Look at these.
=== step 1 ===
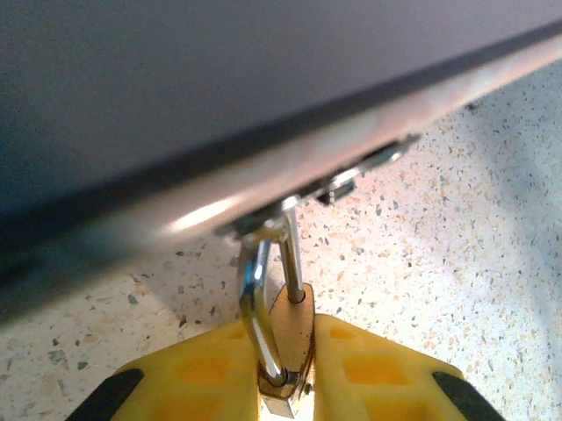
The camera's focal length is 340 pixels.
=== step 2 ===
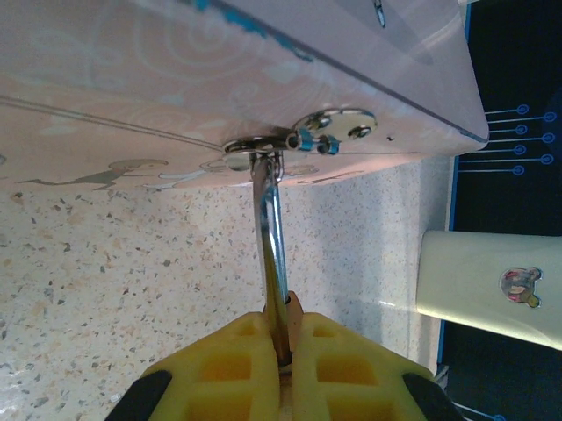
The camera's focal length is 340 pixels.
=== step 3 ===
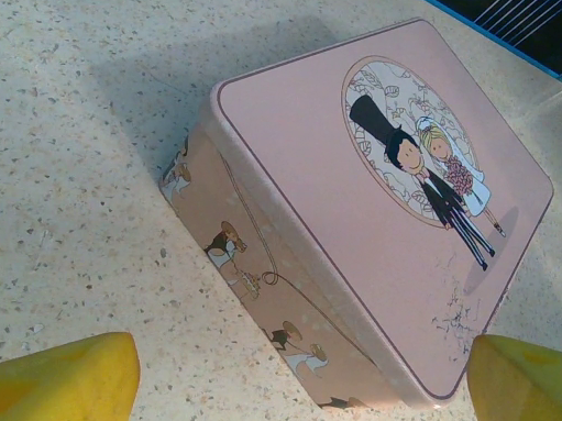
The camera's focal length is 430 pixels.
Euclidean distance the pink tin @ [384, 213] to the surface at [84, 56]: 8 inches
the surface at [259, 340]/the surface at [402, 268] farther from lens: the surface at [259, 340]
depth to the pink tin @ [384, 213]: 8 inches
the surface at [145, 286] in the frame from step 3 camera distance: 9 inches
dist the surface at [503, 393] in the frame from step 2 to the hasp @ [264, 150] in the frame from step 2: 28 inches
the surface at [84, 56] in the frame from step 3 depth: 10 inches
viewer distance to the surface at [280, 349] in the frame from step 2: 3 inches
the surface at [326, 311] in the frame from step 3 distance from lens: 8 inches
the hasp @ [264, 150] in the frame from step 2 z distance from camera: 3 inches
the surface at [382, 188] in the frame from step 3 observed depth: 9 inches
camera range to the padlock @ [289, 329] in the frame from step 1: 3 inches
